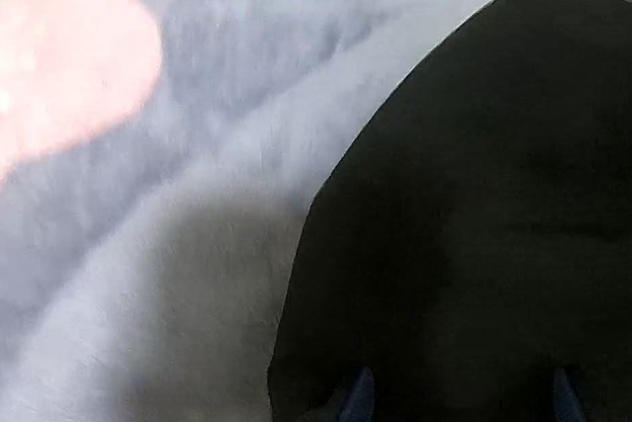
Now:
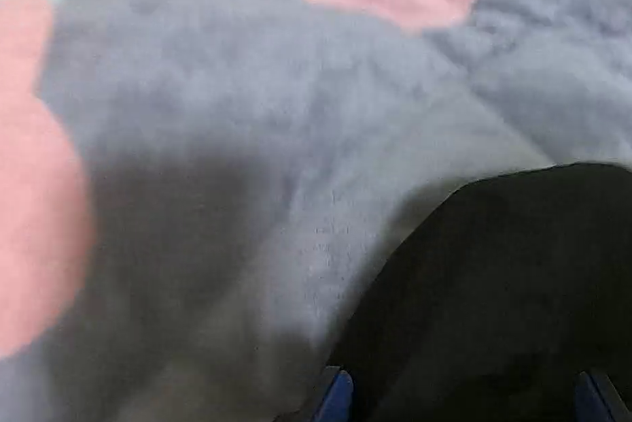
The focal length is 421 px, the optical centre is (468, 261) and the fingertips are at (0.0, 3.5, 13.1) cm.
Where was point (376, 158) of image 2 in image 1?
[414, 25]
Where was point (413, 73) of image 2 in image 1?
out of view
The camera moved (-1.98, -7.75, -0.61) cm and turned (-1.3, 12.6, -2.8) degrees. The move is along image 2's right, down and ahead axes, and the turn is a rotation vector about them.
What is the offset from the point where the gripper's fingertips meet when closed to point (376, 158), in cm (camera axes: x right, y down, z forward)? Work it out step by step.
Match in image 1: (414, 25)
Lens distortion: too large to triangulate
Estimated depth: about 18.5 cm
Right of the camera: about -4.2 cm
Down from the camera: about -4.7 cm
From the fingertips = (right, down, depth) - fingertips = (-4.2, -4.7, 18.5) - (0.0, 3.5, 13.1) = (-4.2, -8.2, 5.4) cm
Is that point where the fingertips would close? no
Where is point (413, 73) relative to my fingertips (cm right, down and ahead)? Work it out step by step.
Match in image 1: out of view, so can't triangulate
Estimated depth: about 21.4 cm
Right of the camera: about -3.0 cm
Down from the camera: about -10.3 cm
From the fingertips = (right, down, depth) - fingertips = (-3.0, -10.3, 21.4) - (0.0, 3.5, 13.1) = (-3.0, -13.8, 8.3) cm
Is that point where the fingertips would close? no
